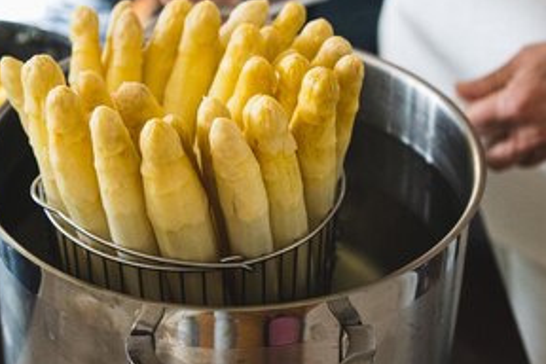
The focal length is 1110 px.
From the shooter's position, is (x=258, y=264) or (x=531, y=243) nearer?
(x=258, y=264)

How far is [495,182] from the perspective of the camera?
1154 mm

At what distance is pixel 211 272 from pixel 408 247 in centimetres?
20

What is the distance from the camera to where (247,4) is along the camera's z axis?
692 mm

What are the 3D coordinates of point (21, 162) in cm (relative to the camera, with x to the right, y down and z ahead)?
(-16, -1, 72)

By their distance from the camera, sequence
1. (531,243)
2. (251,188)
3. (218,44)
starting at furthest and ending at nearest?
1. (531,243)
2. (218,44)
3. (251,188)

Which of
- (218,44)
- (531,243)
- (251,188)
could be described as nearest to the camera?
(251,188)

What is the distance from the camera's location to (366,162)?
2.60ft

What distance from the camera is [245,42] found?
64cm

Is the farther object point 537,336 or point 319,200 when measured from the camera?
point 537,336

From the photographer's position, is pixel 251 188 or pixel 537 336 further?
pixel 537 336

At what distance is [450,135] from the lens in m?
0.71

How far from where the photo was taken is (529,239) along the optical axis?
1153mm

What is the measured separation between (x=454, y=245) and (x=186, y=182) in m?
0.14

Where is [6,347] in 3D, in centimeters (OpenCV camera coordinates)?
(-16, 10, 67)

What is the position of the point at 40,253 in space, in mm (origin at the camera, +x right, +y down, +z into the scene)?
(-145, 45, 693)

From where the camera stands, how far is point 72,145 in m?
0.57

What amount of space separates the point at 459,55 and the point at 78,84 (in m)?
0.65

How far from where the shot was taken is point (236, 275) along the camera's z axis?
2.04ft

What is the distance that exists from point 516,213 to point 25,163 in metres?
0.59

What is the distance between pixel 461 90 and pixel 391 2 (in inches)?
14.9

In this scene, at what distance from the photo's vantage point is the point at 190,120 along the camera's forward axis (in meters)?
0.67

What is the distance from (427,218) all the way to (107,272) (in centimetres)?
24
